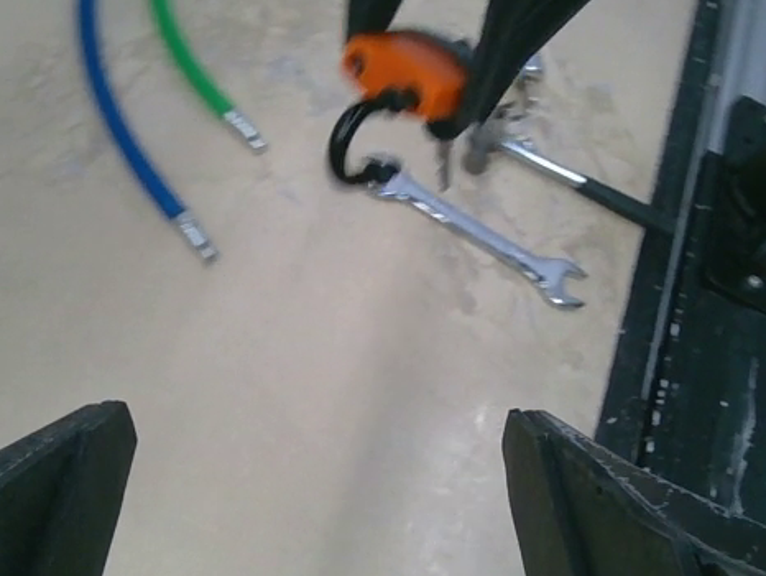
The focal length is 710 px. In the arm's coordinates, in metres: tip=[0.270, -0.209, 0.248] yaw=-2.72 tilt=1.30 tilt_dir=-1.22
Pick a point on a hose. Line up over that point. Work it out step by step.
Hose: at (155, 186)
Going straight down, the gripper lands at: (229, 555)
Gap right in the picture: about -0.060 m
Gap up in the picture: about 0.202 m
Picture right, in the arm's axes = (cos(yaw), sin(yaw)) = (cos(-2.72), sin(-2.72)) = (-0.912, -0.409)
Picture up, in the arm's axes = (-sin(yaw), cos(yaw)) = (0.409, -0.912)
Move = gap right * picture right + gap up * picture up = -0.060 * (-0.912, -0.409) + 0.202 * (0.409, -0.912) = (0.137, -0.160) m
New position = tip + move = (0.270, -0.209) + (0.137, -0.160) = (0.407, -0.369) m
Distance to move = sqrt(0.137^2 + (-0.160)^2) = 0.211 m
Lined up before moving (within 0.02 m)? 0.211 >= 0.02, so no
